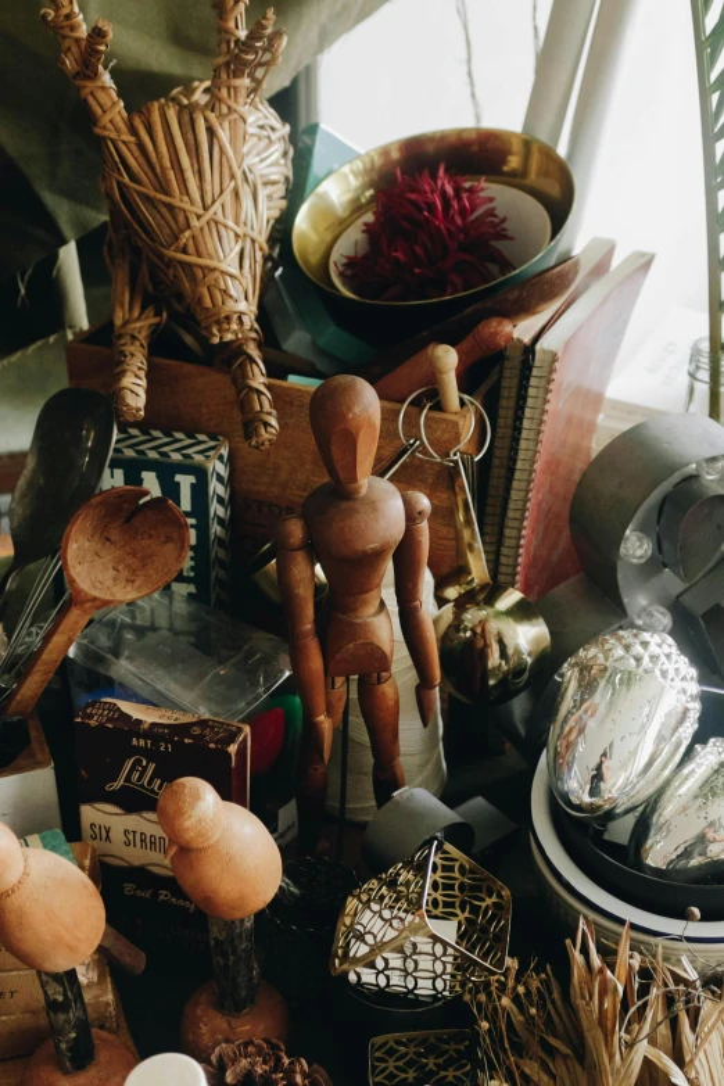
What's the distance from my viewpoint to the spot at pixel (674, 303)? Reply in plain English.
Approximately 114.7 cm.
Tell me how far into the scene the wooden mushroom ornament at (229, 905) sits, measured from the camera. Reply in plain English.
68.2 cm from the camera.
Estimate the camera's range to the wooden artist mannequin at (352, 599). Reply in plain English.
Roughly 78.3 cm.
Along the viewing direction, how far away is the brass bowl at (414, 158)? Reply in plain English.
100.5 cm, roughly.
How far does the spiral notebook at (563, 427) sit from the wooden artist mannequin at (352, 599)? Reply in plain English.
~25.3 cm
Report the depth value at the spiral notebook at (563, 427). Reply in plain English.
Maybe 96.8 cm.
